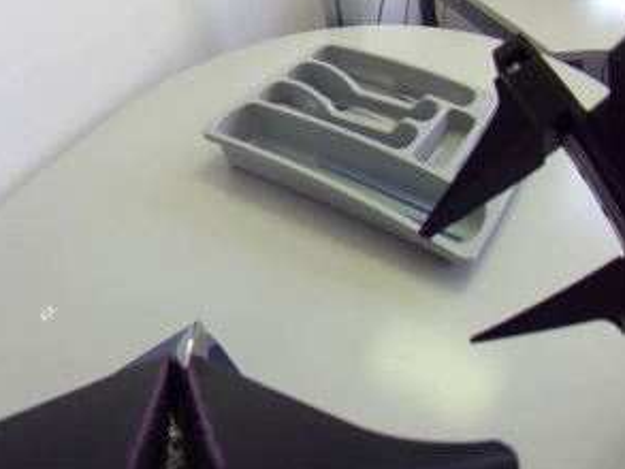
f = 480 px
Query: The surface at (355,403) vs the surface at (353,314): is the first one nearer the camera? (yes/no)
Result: yes
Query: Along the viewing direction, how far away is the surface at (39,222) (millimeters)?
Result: Close to 587 mm.
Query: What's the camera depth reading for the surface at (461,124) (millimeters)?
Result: Around 593 mm.
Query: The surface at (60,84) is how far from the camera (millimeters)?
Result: Close to 676 mm.
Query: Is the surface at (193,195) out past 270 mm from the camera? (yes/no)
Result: yes
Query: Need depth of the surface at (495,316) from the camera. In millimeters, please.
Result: It's roughly 431 mm from the lens.
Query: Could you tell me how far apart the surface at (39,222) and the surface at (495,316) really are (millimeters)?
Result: ~577 mm
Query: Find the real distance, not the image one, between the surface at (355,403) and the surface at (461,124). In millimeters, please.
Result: 378 mm
